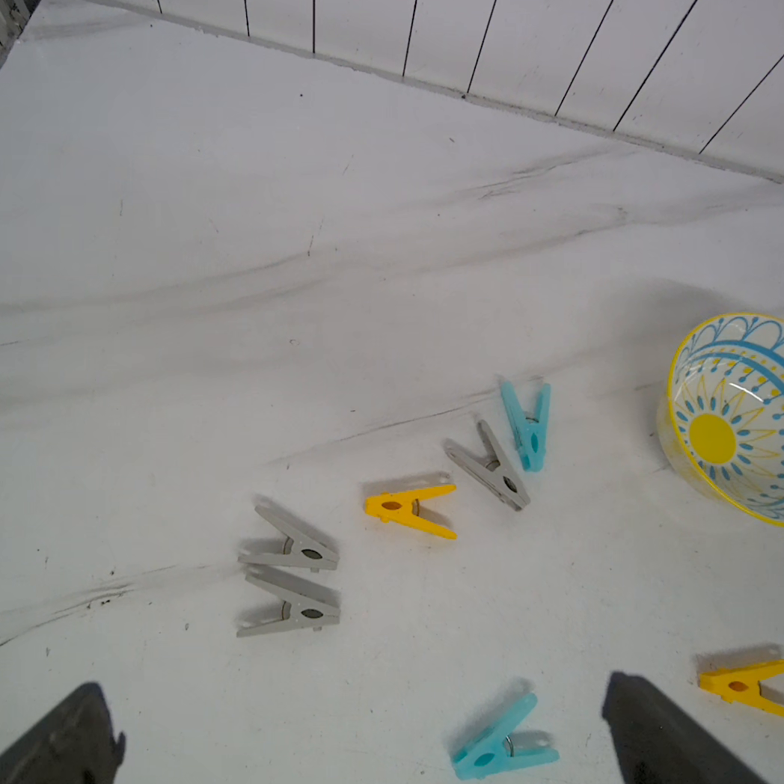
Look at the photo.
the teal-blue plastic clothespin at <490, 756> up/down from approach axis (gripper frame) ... 7.1 inches down.
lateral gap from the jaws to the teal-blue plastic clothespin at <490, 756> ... 3.0 inches to the right.
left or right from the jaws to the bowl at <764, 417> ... Right.
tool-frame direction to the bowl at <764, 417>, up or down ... Down.
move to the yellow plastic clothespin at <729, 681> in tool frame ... 8.6 inches to the right, then 6.6 inches down, then 5.0 inches forward.
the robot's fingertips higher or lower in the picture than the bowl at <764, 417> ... Lower.
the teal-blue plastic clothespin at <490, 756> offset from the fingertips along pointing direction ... 3.8 inches.
